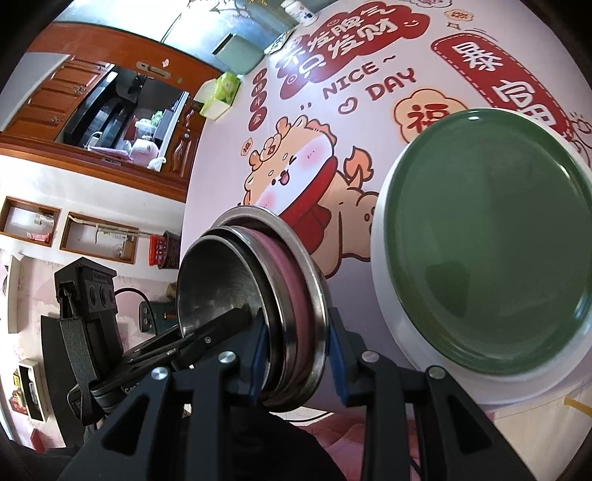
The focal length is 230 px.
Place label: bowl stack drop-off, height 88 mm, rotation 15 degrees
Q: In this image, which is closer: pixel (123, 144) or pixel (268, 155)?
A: Pixel (268, 155).
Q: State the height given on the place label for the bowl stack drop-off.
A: The height given is 88 mm.
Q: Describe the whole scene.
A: A black gripper is at a stack of metal bowls over a table with a pink printed cover, next to a green plate on top of white dishware. The view is tilted, and a kitchen area with wooden cabinets and some wall shelves can be seen in the background.
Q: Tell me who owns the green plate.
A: Can't tell from the photo.
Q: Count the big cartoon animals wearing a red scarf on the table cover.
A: One
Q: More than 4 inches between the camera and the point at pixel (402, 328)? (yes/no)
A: Yes.
